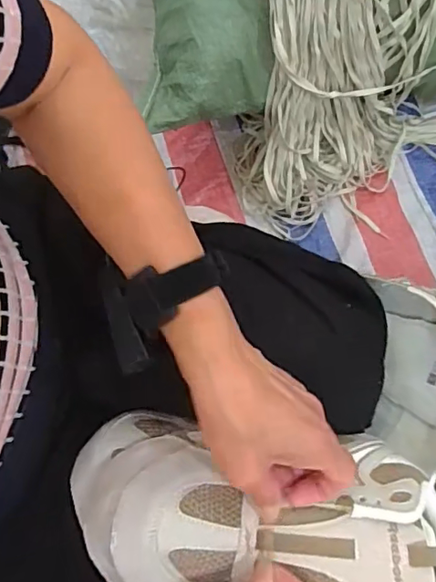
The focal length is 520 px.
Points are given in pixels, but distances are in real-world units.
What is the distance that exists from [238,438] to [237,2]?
19.14 inches

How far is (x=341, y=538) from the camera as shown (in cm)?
37.7

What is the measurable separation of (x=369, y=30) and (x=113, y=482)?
52.6 centimetres

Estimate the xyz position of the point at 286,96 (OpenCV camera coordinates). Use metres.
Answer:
(0.093, -0.260, 0.636)

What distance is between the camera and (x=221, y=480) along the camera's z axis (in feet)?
1.32

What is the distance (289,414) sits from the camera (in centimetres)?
33.3

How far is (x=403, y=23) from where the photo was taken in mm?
541

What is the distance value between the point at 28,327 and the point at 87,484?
125 millimetres

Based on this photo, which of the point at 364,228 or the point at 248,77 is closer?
the point at 248,77

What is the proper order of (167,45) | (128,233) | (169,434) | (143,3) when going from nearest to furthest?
(128,233)
(169,434)
(167,45)
(143,3)

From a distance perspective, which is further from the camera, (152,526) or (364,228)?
(364,228)

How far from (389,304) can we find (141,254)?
0.30m

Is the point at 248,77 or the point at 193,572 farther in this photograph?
the point at 248,77

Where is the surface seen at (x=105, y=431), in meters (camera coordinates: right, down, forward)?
(-0.083, 0.099, 0.441)

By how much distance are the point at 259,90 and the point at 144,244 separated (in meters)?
0.41

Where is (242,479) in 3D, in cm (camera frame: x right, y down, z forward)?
(1.7, 10.5, 33.8)

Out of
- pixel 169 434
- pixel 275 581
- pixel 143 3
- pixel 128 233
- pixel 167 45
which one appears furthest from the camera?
pixel 143 3

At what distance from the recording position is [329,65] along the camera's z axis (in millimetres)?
608

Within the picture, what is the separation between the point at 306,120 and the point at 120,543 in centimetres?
53.5

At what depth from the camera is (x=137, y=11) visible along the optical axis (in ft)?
2.44

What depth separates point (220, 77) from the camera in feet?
1.98

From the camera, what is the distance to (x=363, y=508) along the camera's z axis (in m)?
0.38

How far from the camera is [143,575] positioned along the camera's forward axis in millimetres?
380
